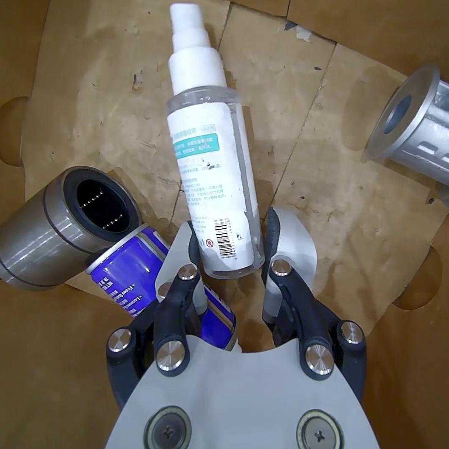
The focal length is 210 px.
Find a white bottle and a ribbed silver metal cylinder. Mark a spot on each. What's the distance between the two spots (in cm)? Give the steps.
White bottle: pixel (206, 123), depth: about 9.0 cm
Ribbed silver metal cylinder: pixel (83, 211), depth: about 10.8 cm
Gap in the image plane: about 7.7 cm
Depth gap = 10.8 - 9.0 = 1.8 cm
Total distance = sqrt(gap in the image plane^2 + depth gap^2) = sqrt(7.7^2 + 1.8^2) = 7.9 cm
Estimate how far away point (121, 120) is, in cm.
12.6
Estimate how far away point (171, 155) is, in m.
0.130
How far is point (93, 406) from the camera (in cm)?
10.5
